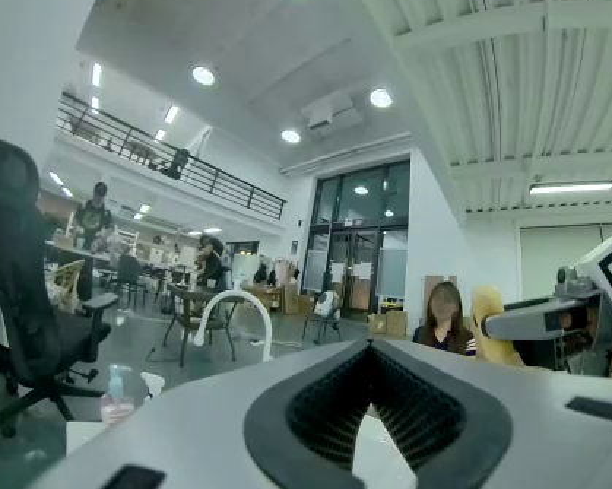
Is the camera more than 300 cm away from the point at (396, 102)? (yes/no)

no

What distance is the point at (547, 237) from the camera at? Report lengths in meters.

2.580 m

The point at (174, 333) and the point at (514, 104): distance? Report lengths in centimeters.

439.4 cm

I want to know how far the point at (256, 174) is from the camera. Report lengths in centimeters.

728.0 cm

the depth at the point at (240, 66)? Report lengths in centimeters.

468.3 cm

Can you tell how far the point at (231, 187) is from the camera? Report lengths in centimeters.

664.1 cm

